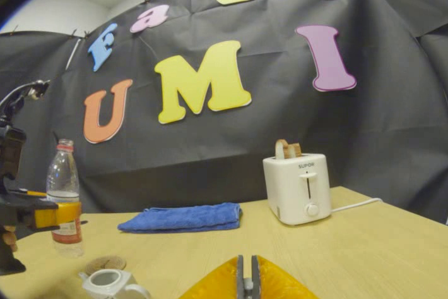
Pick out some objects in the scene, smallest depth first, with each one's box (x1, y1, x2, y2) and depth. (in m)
1. white toaster: [263, 154, 331, 225]; 0.407 m
2. blue towel: [118, 202, 241, 233]; 0.474 m
3. purple letter: [296, 25, 357, 91]; 0.553 m
4. yellow letter: [155, 40, 251, 124]; 0.643 m
5. orange letter: [83, 79, 133, 143]; 0.724 m

